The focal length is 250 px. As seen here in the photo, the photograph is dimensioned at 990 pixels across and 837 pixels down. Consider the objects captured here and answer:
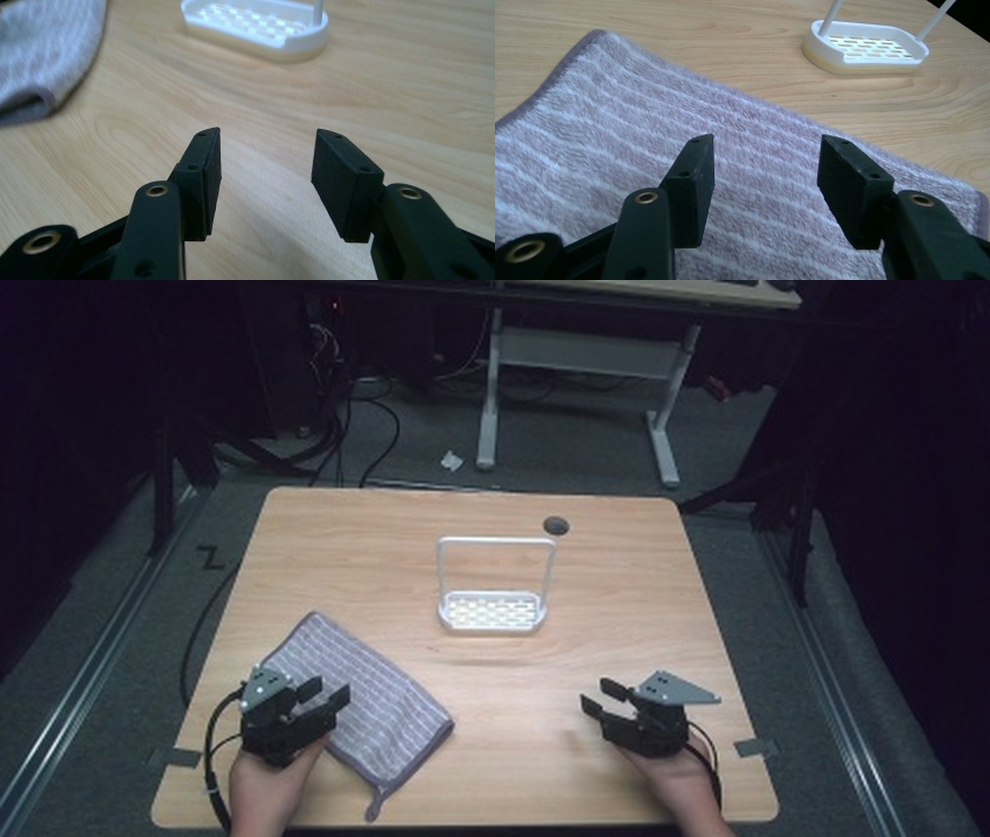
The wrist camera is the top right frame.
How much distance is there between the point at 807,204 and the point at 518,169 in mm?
151

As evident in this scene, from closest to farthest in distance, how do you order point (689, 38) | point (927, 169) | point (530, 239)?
1. point (530, 239)
2. point (927, 169)
3. point (689, 38)

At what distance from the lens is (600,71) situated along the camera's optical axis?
0.598ft

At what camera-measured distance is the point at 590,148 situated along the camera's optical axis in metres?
0.142

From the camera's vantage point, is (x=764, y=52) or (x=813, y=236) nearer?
(x=813, y=236)

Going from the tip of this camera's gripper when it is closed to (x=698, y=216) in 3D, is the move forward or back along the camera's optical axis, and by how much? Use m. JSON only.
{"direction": "back", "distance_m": 0.038}

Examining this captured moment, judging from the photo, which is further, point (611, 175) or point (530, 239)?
point (611, 175)

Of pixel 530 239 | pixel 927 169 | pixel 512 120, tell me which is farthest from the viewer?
pixel 927 169

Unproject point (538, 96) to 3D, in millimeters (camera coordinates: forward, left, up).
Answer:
(155, 126, 27)

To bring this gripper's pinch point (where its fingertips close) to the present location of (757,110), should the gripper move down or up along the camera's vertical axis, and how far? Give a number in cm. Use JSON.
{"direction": "up", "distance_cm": 2.5}

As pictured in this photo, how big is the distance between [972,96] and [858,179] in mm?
387

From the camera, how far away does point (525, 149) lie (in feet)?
0.433

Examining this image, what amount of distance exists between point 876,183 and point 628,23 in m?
0.249

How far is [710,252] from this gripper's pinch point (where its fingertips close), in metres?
0.060

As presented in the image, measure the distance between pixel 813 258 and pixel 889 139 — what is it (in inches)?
5.73

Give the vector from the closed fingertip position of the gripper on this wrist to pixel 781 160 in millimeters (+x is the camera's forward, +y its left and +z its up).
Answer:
(55, -16, -11)

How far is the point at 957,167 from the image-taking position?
22.8 centimetres

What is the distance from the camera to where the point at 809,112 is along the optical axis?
0.220 meters

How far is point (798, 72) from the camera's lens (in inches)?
10.08

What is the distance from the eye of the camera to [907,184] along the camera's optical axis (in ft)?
0.609

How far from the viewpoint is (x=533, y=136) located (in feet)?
0.459

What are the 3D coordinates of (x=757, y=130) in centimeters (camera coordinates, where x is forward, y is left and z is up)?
(17.7, -1.0, 0.7)

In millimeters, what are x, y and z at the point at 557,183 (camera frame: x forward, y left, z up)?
(124, 92, -21)

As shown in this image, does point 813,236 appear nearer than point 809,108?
Yes

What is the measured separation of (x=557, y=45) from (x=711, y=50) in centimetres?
12.3

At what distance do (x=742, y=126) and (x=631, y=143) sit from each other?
0.071 meters

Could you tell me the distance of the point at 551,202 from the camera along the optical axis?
0.391 feet
